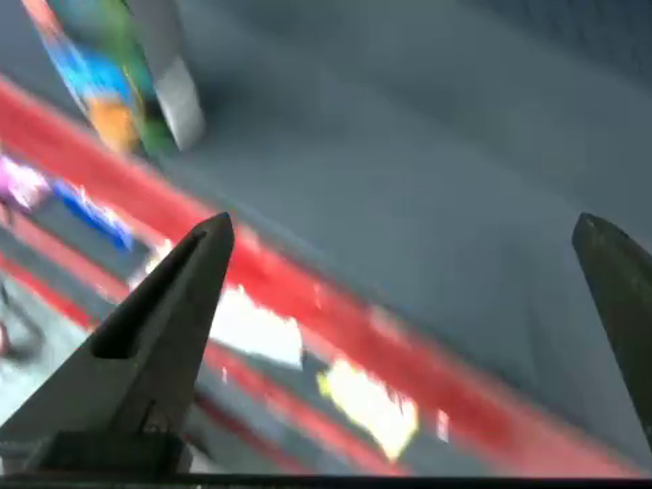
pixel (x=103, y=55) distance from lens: 21 centimeters
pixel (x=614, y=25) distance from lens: 32 centimeters
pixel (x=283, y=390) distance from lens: 61 centimeters
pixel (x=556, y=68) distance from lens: 34 centimeters
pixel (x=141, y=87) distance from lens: 23 centimeters
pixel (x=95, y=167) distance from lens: 25 centimeters
